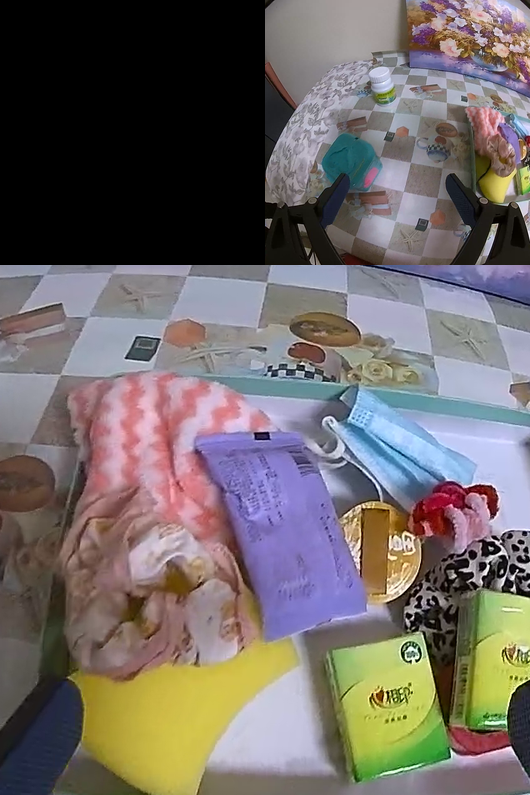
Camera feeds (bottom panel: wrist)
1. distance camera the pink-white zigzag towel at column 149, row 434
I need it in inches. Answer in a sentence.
The estimated depth of the pink-white zigzag towel at column 149, row 434 from the camera is 9.8 inches.
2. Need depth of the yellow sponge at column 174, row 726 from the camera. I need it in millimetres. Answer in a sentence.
The distance from the camera to the yellow sponge at column 174, row 726 is 190 millimetres.
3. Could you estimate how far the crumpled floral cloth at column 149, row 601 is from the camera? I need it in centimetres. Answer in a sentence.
From the viewpoint of this photo, the crumpled floral cloth at column 149, row 601 is 18.3 centimetres away.
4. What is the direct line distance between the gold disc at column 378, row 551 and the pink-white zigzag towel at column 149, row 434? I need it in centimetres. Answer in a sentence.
The vector from the gold disc at column 378, row 551 to the pink-white zigzag towel at column 149, row 434 has a length of 12.9 centimetres.
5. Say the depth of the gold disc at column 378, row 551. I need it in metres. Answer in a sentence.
In this image, the depth of the gold disc at column 378, row 551 is roughly 0.255 metres.
